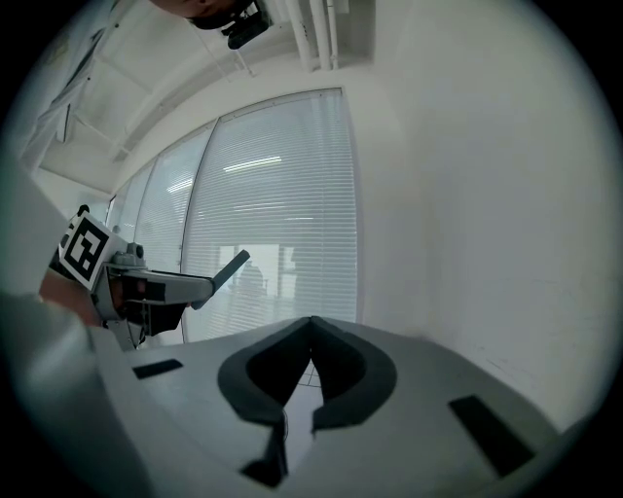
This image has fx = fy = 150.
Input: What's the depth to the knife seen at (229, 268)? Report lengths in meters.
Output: roughly 0.178 m
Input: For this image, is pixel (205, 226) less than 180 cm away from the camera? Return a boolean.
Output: true
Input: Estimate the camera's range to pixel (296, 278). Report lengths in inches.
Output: roughly 25.4 in
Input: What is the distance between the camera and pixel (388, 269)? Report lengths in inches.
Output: roughly 21.6 in
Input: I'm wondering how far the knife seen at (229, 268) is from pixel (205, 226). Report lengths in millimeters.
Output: roughly 812 mm
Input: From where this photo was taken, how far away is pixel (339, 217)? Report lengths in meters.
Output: roughly 0.641 m
